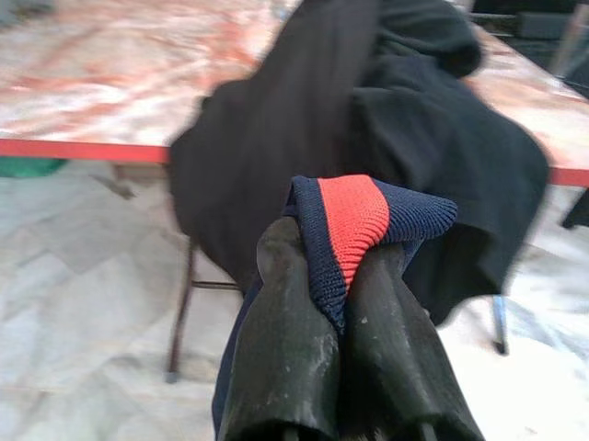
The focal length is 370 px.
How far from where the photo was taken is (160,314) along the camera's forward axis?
3.302 feet

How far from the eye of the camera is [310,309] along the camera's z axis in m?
0.06

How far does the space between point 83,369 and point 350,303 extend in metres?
1.03

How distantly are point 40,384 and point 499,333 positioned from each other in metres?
1.12

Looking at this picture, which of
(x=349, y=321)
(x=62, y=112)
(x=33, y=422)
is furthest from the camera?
(x=33, y=422)

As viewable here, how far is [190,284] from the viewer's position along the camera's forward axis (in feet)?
2.93

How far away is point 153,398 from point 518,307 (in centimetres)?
101.8

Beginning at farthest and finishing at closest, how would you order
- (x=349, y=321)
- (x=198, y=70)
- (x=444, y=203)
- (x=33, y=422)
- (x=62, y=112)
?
(x=33, y=422), (x=198, y=70), (x=62, y=112), (x=444, y=203), (x=349, y=321)

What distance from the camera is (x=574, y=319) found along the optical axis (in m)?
1.04

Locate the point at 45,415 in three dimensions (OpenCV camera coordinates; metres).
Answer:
(-0.547, 0.426, 0.804)

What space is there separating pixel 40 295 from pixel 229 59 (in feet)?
3.08

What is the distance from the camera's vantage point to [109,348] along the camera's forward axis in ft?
3.04

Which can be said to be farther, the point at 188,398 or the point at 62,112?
the point at 188,398

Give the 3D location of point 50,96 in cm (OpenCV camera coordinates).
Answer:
(-26.6, -13.7, 39.7)

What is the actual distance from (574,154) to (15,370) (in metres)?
1.15

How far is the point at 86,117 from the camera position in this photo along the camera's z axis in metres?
0.37

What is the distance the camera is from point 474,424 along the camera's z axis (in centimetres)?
6.0

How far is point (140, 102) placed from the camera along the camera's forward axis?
39.6 centimetres

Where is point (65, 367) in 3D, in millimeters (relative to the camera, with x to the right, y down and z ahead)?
(-553, 353, 884)

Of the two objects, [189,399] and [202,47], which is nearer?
[202,47]

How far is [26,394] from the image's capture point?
2.741 feet

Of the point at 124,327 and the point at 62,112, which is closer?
the point at 62,112

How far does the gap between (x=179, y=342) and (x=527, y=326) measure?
931mm
